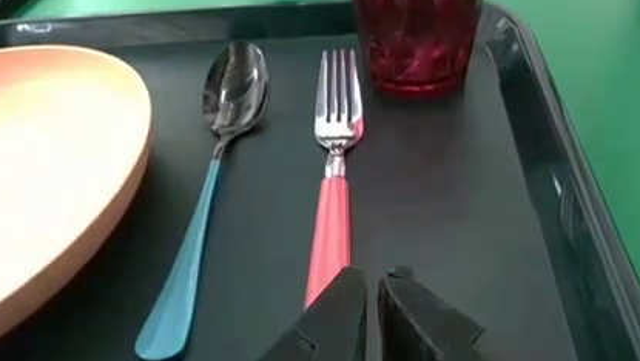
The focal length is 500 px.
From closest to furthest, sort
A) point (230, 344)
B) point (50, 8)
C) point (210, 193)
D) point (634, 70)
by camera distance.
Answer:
point (230, 344) < point (210, 193) < point (634, 70) < point (50, 8)

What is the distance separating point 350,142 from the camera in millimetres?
251

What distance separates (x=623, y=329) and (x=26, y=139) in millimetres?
292

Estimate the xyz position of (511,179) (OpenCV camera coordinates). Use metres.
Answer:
(0.084, 0.000, 0.219)

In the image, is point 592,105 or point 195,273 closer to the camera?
point 195,273

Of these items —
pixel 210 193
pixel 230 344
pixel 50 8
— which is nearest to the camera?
pixel 230 344

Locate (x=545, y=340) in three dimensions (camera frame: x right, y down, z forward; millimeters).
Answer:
(77, 54, 166)

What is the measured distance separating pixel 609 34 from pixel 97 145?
31.7 cm

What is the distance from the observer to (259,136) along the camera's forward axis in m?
0.27

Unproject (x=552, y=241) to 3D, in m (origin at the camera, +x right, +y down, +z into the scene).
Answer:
(0.091, 0.024, 0.194)

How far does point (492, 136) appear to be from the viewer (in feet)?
0.80

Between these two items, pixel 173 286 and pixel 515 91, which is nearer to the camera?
pixel 173 286

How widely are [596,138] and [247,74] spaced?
0.19m

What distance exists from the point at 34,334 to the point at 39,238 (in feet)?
0.15

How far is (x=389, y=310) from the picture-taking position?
88 millimetres

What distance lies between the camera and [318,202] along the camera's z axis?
0.731 feet

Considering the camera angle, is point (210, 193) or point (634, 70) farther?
point (634, 70)

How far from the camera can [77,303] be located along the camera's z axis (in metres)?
0.20

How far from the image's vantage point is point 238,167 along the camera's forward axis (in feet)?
0.82

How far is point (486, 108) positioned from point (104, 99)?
209 mm

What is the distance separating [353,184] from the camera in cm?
23.0

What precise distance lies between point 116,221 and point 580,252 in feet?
0.61

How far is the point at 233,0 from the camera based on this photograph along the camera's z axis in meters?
0.43
